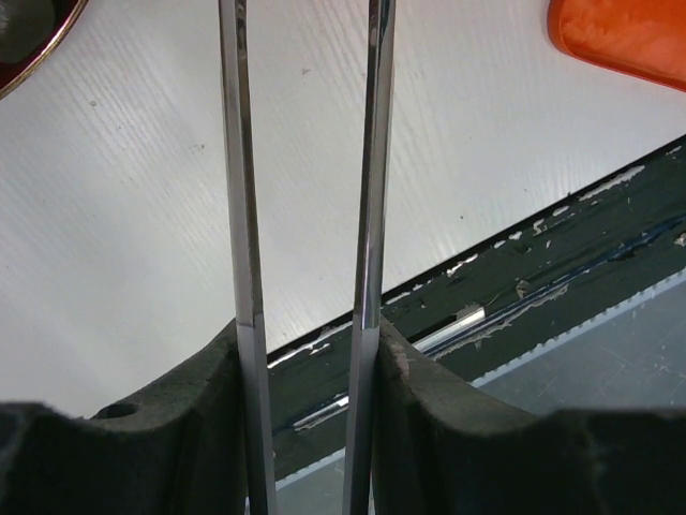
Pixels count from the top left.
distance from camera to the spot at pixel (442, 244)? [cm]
30.8
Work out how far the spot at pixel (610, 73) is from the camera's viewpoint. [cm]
27.9
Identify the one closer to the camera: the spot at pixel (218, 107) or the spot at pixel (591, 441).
spot at pixel (591, 441)
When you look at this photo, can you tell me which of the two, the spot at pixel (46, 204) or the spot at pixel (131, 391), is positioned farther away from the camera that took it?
spot at pixel (131, 391)
